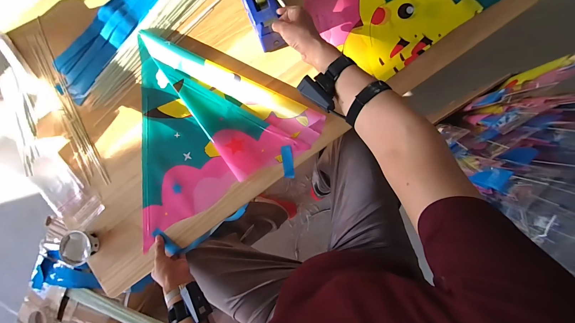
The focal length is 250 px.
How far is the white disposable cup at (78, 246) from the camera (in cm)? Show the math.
Edge pixels: (58, 247), (99, 247)
Real size ≈ 10.0 cm
Size in the image = 99 − 58 = 41 px
Distance from the camera = focal length × real size / size in the image = 250 × 10.0 / 41 = 61.0 cm
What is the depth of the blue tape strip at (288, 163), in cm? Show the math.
Edge pixels: (285, 145), (290, 178)
Real size ≈ 8.1 cm
Size in the image = √((290 − 285)² + (178 − 145)²) = 33 px
Distance from the camera = focal length × real size / size in the image = 250 × 8.1 / 33 = 61.4 cm
